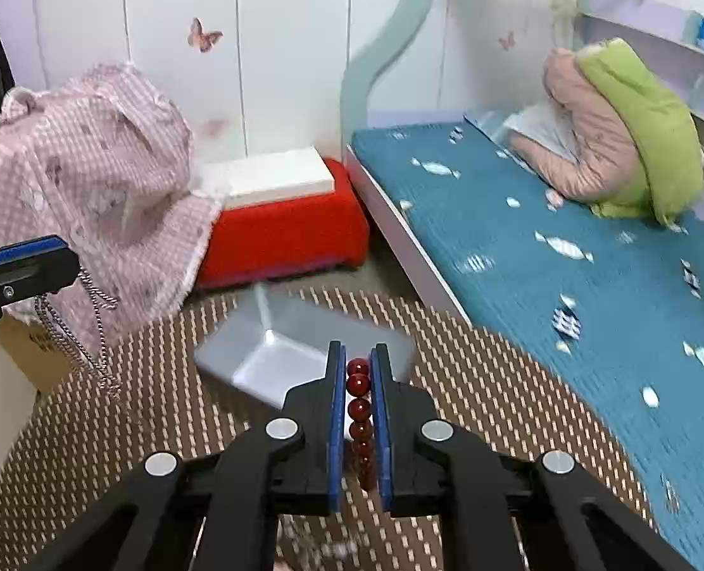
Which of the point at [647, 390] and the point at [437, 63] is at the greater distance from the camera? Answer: The point at [437, 63]
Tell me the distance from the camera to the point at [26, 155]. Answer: 510 millimeters
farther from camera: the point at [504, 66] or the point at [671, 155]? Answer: The point at [504, 66]
